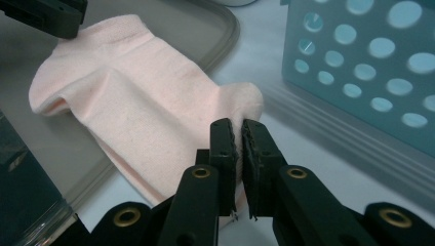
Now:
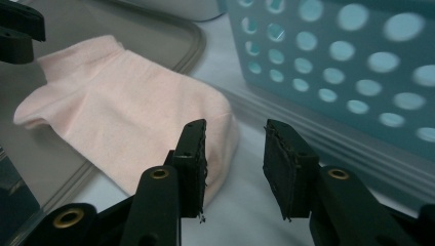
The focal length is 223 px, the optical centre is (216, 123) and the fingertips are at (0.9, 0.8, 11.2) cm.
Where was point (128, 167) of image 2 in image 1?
[154, 157]
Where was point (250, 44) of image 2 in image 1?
[306, 42]
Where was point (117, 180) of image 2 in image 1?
[141, 172]
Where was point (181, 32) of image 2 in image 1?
[213, 18]
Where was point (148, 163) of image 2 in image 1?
[177, 154]
